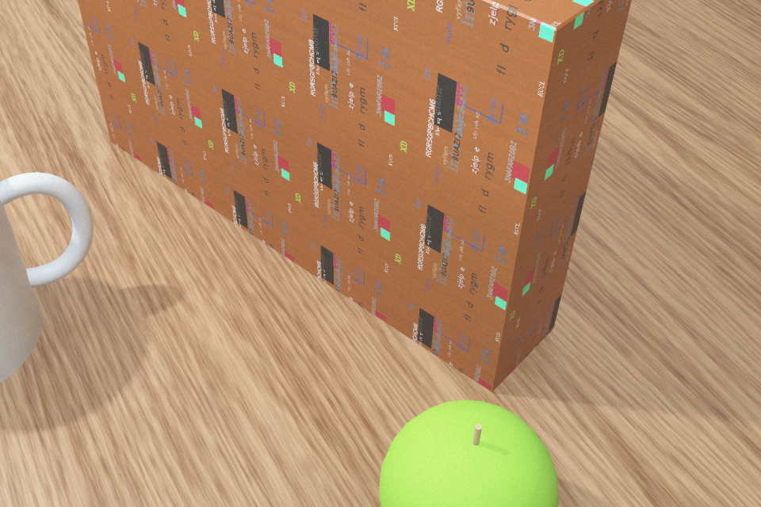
How far away from the viewer does pixel [380, 16] sit in centimeters?
34.3 centimeters.
How far away from the viewer does pixel [181, 414] sit in centimeters?
41.4 centimeters.
How far away from the viewer does pixel [663, 242] sit in centimeters?
50.7 centimeters.
